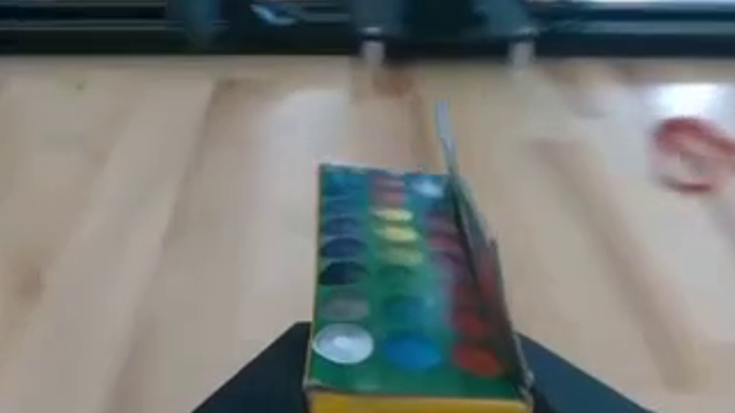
**Question:** How far away does the spot at pixel (x=453, y=313) sit from the point where this was shot?
a) 9.9 centimeters
b) 1.1 centimeters
c) 2.3 centimeters
d) 4.8 centimeters
**Answer:** a

**Question:** What's the as-the-crow-flies distance from the spot at pixel (x=476, y=308) to the spot at pixel (x=559, y=134)?
a) 17.9 centimeters
b) 37.4 centimeters
**Answer:** b

**Question:** From where the camera sits, does the spot at pixel (x=619, y=5) lie nearer than the spot at pixel (x=559, y=134)?
a) Yes
b) No
**Answer:** b

**Question:** Find the distance between the spot at pixel (x=143, y=67) and the spot at pixel (x=619, y=5).
a) 36.7 centimeters
b) 78.7 centimeters
**Answer:** a

**Question:** Tell me the distance from the viewpoint to the spot at pixel (x=577, y=221).
a) 37.5 centimeters
b) 72.6 centimeters
c) 140.6 centimeters
d) 19.4 centimeters
**Answer:** a

